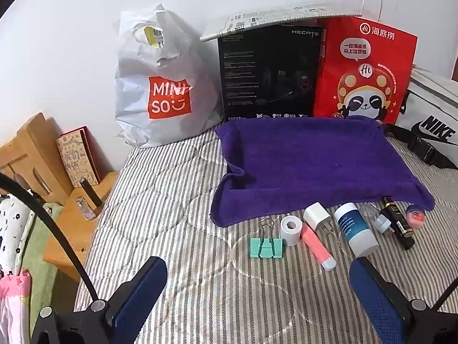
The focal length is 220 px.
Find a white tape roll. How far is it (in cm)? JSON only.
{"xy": [290, 225], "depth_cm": 28.6}
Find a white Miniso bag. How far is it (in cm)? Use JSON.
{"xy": [166, 92], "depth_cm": 34.5}
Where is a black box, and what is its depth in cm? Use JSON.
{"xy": [269, 65], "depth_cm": 39.0}
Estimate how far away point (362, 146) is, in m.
0.430
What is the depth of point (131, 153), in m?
0.440
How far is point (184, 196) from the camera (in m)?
0.351
